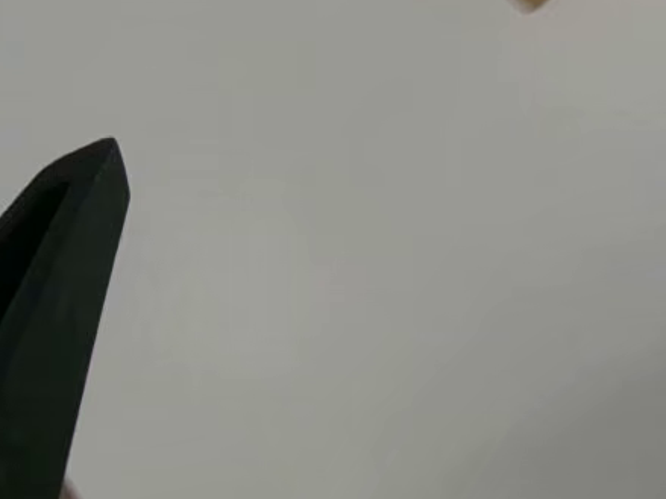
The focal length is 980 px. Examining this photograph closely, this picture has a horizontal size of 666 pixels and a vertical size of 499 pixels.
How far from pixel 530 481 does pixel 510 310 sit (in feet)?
0.28

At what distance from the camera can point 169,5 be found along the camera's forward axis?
1.667ft

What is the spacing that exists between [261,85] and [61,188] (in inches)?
15.21

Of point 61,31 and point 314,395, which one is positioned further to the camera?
point 61,31

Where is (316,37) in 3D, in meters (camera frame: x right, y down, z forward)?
(-0.007, -0.102, 0.471)

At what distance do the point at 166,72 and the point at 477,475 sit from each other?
259 millimetres

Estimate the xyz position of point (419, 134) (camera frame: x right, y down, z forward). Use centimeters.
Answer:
(4.1, -5.4, 45.5)

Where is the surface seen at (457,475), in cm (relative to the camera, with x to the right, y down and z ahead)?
(6.2, 11.1, 48.1)

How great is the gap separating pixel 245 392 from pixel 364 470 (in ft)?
0.26

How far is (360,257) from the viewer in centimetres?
48.3

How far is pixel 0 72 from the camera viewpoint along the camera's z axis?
573mm

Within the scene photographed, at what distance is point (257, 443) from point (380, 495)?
75mm

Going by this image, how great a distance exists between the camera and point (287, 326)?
1.680 ft

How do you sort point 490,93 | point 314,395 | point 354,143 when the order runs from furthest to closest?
point 314,395 > point 354,143 > point 490,93

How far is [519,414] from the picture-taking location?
0.46 m

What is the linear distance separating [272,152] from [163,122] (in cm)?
6.8

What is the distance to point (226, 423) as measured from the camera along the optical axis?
21.39 inches

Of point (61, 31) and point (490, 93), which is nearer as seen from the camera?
point (490, 93)

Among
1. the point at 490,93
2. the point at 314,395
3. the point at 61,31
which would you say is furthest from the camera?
the point at 61,31

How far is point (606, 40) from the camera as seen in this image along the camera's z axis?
15.91 inches

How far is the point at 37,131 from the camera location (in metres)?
0.57

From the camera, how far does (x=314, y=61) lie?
474mm
